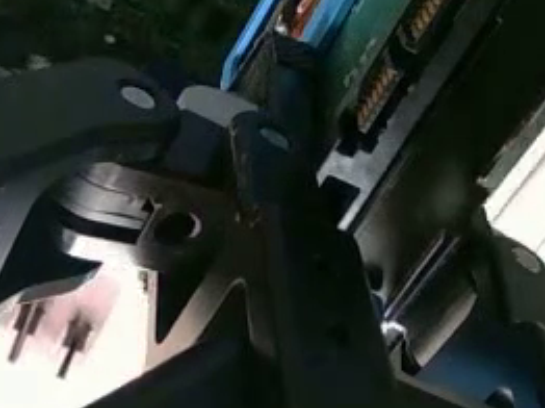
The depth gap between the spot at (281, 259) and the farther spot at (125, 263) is 0.022 m.
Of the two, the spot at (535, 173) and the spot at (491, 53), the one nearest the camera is the spot at (491, 53).
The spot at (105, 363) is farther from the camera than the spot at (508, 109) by 0.513 m.
